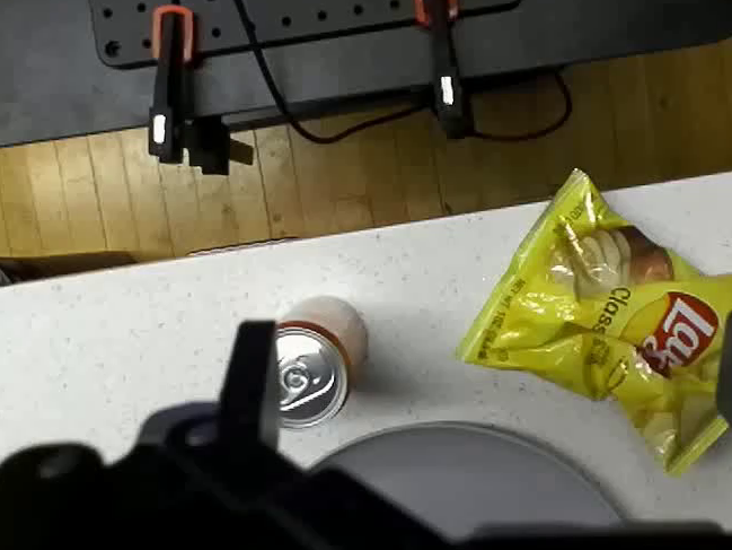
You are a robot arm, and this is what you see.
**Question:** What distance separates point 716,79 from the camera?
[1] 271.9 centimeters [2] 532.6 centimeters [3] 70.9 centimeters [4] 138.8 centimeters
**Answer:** [4] 138.8 centimeters

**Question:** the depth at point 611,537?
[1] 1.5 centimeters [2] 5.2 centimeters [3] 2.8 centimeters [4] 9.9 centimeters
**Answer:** [4] 9.9 centimeters

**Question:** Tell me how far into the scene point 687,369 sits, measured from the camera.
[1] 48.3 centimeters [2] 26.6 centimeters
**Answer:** [1] 48.3 centimeters

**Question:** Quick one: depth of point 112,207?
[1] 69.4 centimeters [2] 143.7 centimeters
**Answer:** [2] 143.7 centimeters

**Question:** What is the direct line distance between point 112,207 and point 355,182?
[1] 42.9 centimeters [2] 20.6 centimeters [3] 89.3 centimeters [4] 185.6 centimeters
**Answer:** [1] 42.9 centimeters

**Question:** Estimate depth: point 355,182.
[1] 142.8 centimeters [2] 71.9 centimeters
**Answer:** [1] 142.8 centimeters

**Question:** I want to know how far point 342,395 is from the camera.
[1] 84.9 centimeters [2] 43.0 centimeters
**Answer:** [2] 43.0 centimeters

